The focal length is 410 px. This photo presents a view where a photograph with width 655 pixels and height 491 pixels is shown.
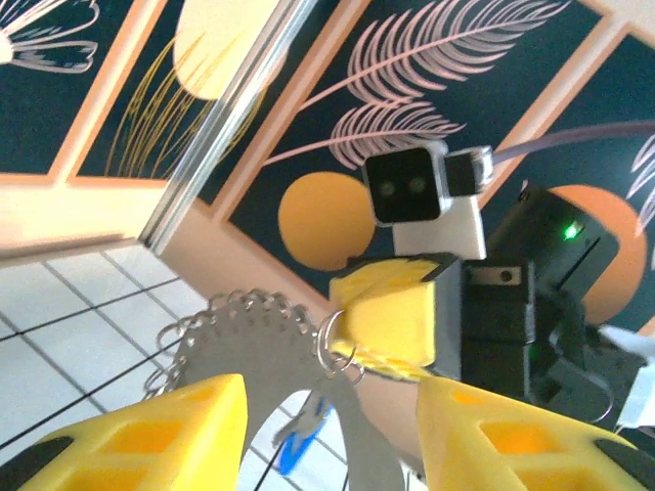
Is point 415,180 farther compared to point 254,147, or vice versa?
point 254,147

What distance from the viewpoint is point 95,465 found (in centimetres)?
5.8

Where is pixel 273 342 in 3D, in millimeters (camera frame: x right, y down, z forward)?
(-20, 37, 157)

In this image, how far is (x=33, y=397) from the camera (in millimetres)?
379

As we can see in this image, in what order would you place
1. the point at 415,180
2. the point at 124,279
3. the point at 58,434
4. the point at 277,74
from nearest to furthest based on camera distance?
the point at 58,434 → the point at 415,180 → the point at 124,279 → the point at 277,74

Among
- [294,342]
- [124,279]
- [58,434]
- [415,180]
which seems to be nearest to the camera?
[58,434]

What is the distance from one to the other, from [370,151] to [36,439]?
0.578 meters

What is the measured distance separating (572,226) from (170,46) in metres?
0.519

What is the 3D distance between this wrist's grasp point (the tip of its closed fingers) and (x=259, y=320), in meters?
0.072

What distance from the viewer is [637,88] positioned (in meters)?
0.587

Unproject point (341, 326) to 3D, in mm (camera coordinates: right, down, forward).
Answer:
(6, 30, 153)

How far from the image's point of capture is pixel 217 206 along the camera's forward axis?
2.523ft

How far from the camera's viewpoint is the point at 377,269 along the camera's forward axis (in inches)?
7.73

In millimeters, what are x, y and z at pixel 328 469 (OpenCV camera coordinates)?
(3, 299, 544)

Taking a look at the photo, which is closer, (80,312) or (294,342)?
(294,342)

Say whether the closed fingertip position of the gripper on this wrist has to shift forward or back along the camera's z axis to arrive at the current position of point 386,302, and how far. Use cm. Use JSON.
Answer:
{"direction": "forward", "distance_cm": 6.3}

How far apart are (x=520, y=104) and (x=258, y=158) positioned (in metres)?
0.444

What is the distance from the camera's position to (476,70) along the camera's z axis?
0.634 metres

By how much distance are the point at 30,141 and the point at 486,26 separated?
645mm

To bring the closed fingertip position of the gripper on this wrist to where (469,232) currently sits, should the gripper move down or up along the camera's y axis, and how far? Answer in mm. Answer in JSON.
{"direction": "up", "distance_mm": 43}

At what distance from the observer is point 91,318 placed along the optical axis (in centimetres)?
50.5

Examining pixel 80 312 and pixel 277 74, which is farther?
pixel 277 74

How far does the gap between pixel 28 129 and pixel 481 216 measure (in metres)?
0.627

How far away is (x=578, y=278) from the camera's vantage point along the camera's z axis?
261 millimetres

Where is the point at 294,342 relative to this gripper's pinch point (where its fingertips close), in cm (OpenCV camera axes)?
(-1.3, 0.2, 6.1)

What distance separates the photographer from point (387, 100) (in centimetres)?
67.2

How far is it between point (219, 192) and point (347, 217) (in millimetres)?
249
